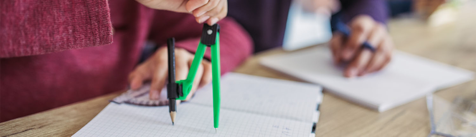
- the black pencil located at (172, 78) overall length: 0.10 metres
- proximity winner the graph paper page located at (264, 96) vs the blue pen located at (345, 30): The graph paper page
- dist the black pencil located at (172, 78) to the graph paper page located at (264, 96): 0.14 metres
